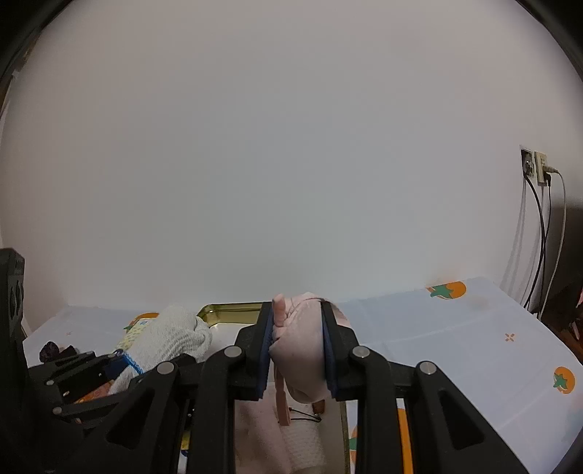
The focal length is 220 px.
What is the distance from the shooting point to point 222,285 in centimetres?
37.9

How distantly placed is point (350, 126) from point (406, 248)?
217 mm

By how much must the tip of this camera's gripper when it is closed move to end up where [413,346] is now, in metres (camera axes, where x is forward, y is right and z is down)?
(0.101, 0.152, 0.081)

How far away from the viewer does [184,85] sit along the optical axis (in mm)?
264

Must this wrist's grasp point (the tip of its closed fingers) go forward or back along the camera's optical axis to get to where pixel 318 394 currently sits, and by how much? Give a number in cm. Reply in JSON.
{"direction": "back", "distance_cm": 3.8}

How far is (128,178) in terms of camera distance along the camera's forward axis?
0.319 meters

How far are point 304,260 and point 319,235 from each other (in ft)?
0.152

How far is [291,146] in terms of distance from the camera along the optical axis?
0.993 feet

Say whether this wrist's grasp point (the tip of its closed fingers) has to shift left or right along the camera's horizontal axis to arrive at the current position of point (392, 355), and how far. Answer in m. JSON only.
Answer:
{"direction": "right", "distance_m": 0.120}

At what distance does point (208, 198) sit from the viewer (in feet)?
1.087

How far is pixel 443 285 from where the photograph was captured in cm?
35.0

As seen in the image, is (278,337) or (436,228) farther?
(436,228)

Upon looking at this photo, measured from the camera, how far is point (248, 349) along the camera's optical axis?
0.079 metres

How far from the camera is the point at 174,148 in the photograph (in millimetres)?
303

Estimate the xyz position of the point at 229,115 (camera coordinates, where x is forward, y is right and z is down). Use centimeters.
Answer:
(28.6, -9.0, -20.5)

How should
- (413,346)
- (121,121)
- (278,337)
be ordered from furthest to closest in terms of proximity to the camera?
1. (121,121)
2. (413,346)
3. (278,337)

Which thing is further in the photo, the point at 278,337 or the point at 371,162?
the point at 371,162

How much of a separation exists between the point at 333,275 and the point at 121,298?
18.06 inches

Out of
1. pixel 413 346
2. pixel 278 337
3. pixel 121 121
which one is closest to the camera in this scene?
pixel 278 337

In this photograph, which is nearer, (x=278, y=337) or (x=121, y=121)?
(x=278, y=337)

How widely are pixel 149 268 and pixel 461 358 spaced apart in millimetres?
519

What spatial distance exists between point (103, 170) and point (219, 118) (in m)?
0.268

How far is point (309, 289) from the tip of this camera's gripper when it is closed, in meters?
0.250

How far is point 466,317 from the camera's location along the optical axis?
0.252 metres

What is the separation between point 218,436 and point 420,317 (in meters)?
0.324

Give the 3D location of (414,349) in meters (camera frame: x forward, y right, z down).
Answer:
(0.225, 0.153, 0.119)

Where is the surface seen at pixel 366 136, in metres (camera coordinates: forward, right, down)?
(0.292, 0.116, -0.172)
